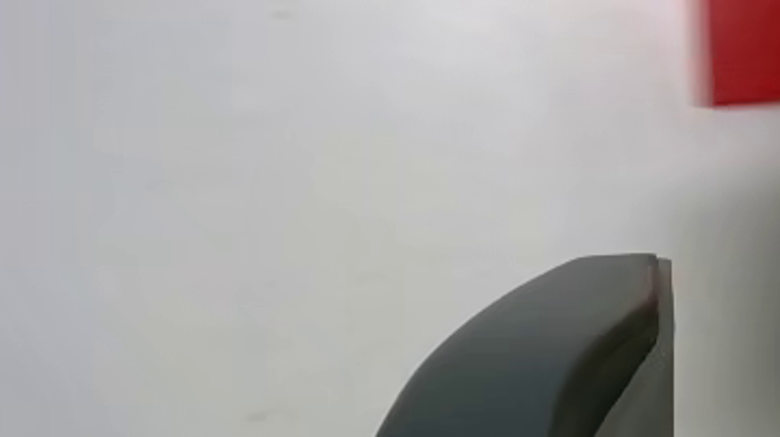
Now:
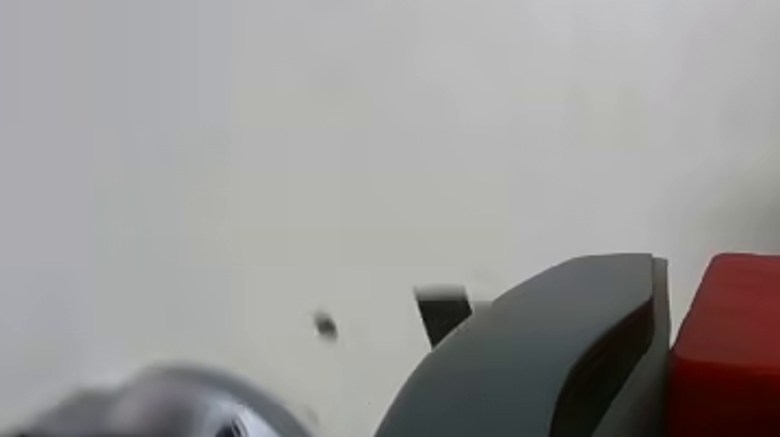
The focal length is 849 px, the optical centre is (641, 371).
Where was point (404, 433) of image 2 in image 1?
on the gripper
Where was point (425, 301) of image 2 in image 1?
out of view
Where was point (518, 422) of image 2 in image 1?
on the gripper
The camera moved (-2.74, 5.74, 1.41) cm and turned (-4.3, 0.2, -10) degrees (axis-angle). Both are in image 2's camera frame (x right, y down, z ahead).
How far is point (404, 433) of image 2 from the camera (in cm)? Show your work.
In image 1: it moves with the camera, so can't triangulate
Depth ≈ 8.7 cm
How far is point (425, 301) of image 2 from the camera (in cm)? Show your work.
In image 1: out of view, so can't triangulate
Depth ≈ 29.2 cm
